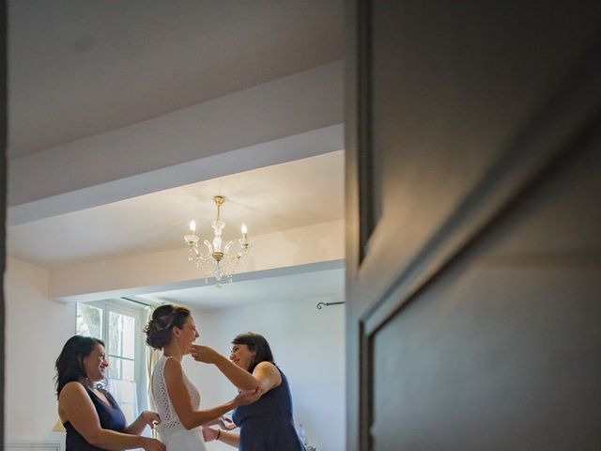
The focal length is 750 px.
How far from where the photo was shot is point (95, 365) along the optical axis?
10.2ft

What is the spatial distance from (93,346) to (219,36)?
4.67ft

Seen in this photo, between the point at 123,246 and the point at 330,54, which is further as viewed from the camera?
the point at 123,246

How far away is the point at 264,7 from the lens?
2.35 metres

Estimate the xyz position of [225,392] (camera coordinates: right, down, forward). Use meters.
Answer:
(-0.76, 1.69, 7.65)

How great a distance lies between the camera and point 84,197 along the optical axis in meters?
3.43

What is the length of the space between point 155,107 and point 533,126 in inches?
115

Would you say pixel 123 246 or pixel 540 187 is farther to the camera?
pixel 123 246

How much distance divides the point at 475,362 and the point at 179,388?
247 centimetres

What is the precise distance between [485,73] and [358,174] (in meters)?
0.45

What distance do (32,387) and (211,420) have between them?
3.54m

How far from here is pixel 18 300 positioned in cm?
570

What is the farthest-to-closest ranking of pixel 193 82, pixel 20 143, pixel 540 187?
1. pixel 20 143
2. pixel 193 82
3. pixel 540 187

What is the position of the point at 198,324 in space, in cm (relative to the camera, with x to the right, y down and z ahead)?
(-107, 104, 795)

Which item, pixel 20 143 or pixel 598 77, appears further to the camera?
pixel 20 143

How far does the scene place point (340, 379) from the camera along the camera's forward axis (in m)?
7.09

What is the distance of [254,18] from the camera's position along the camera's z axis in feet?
7.89

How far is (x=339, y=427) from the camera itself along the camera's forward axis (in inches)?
280

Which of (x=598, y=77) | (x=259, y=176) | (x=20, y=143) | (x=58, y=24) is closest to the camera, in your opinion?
(x=598, y=77)

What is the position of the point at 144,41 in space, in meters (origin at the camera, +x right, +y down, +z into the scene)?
(-0.52, -0.61, 2.53)

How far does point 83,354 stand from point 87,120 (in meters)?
0.97

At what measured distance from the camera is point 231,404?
268 cm

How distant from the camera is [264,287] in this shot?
6742 millimetres
